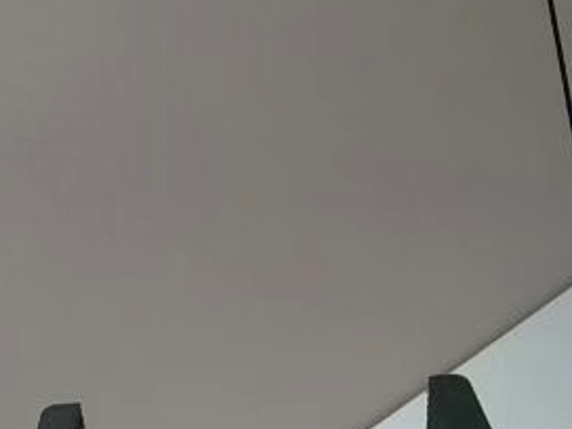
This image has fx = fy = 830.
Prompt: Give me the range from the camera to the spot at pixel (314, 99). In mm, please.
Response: Maybe 386 millimeters.

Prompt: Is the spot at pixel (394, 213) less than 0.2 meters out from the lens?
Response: no

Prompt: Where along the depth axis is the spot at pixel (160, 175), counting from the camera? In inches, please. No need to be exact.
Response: Close to 14 inches.

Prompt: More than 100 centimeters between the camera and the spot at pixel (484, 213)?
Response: no

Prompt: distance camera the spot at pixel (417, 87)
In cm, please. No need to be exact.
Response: About 42 centimeters.

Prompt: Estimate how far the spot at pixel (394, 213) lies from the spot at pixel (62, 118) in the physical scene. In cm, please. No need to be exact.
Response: Just about 18 centimeters.

